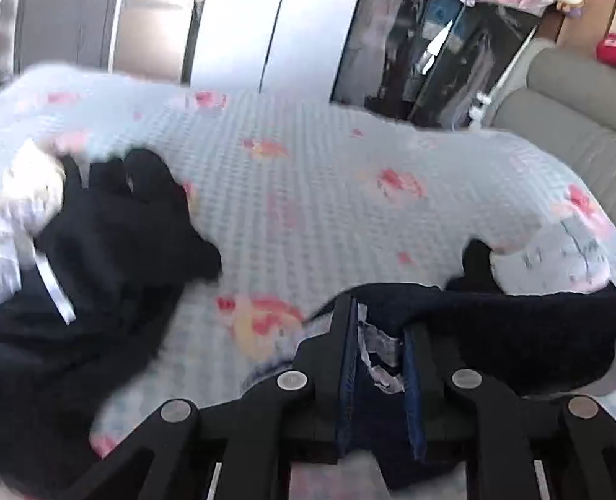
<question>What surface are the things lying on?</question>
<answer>They are on a bed with a pale cover patterned with red and orange flowers.</answer>
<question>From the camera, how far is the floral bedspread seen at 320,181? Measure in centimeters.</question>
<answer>around 89.1cm</answer>
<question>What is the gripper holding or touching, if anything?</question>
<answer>It appears to be gripping a dark navy piece of cloth.</answer>
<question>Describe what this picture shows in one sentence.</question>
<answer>A black two-fingered gripper reaches over a bed with a pale, flower-patterned cover, where dark clothes and some white items are lying, with cabinets in the background.</answer>
